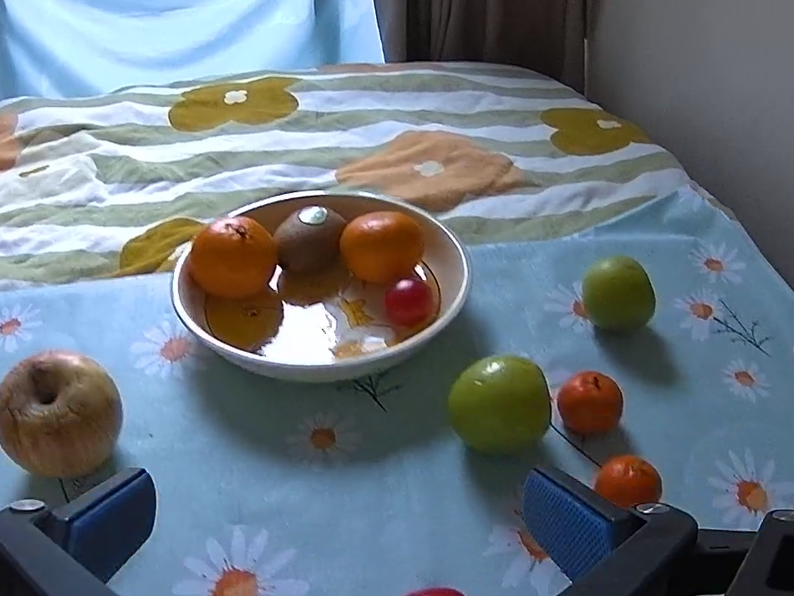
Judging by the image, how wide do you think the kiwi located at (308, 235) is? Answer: approx. 4.6 cm
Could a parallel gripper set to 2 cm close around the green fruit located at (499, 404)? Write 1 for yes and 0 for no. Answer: 0
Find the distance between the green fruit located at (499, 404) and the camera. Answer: approx. 30.8 cm
